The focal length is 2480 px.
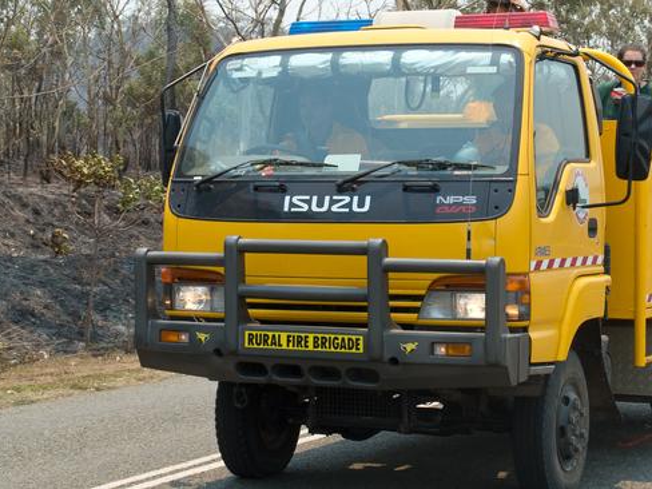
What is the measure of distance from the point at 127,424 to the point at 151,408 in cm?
163

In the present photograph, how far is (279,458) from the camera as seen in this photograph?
1474 centimetres

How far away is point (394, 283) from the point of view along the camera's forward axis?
11919 millimetres

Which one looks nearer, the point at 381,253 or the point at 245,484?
the point at 381,253

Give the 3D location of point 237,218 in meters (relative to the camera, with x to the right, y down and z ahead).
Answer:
(-0.45, -0.13, 12.61)

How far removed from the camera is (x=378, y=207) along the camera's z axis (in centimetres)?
1207

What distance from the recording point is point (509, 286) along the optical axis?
38.6 ft

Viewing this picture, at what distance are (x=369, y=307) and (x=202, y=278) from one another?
134 cm

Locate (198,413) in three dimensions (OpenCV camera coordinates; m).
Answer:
(-1.00, 1.32, 19.37)

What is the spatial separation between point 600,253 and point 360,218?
2.27 meters

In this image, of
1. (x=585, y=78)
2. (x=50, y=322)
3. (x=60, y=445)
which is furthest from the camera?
(x=50, y=322)

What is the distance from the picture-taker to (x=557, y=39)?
14221 mm

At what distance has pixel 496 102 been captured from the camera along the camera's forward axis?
494 inches

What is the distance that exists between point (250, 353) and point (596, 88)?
3371 mm

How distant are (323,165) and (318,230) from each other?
61 cm

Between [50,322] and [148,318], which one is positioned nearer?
[148,318]

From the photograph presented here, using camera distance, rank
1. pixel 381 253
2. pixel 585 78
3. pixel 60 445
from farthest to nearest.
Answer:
pixel 60 445 → pixel 585 78 → pixel 381 253

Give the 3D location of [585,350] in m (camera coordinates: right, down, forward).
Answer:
(1.46, 0.60, 13.93)

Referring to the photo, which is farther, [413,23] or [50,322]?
[50,322]

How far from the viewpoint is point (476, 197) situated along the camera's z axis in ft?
39.1

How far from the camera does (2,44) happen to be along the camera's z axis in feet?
237

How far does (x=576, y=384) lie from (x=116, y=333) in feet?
67.3

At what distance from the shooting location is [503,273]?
11.3m
